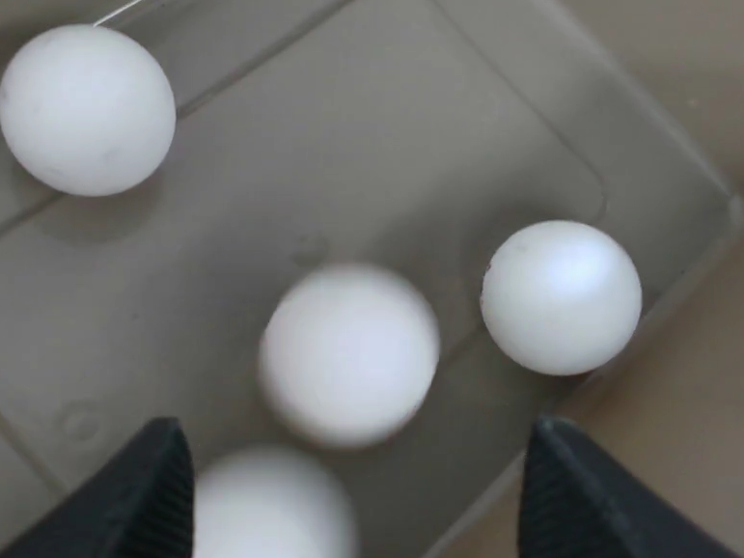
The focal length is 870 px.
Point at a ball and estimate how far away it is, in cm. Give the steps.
Pixel: (88, 101)
Edges: (86, 25), (86, 195)
Size in pixels = 195 − 25 = 170 px
Physical size ≈ 3.8 cm
Depth = focal length × physical size ÷ size in pixels = 870 × 3.8 ÷ 170 = 19.4 cm
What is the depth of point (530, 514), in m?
0.11
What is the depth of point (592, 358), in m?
0.22
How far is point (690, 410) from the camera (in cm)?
20.4
